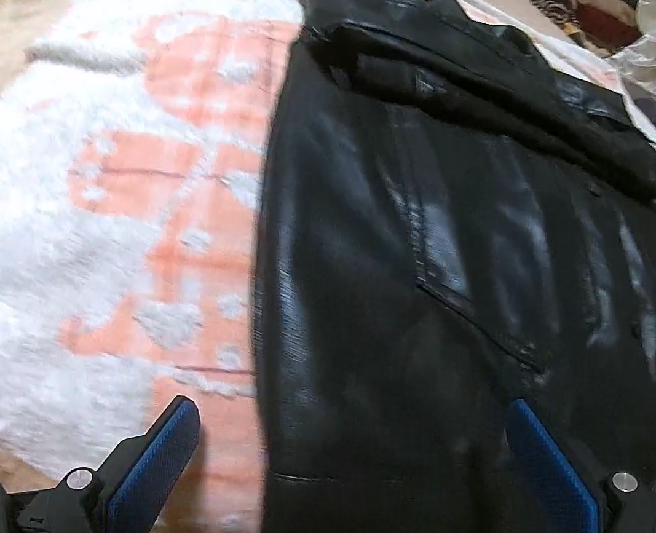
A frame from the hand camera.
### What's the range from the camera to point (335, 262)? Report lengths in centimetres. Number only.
14.6

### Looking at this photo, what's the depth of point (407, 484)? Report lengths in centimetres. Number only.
11.4

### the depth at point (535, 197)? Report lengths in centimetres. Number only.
21.2

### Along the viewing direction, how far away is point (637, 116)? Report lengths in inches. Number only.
22.7

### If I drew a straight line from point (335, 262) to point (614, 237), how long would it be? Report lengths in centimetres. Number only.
22.8

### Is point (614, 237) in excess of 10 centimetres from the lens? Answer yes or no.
yes

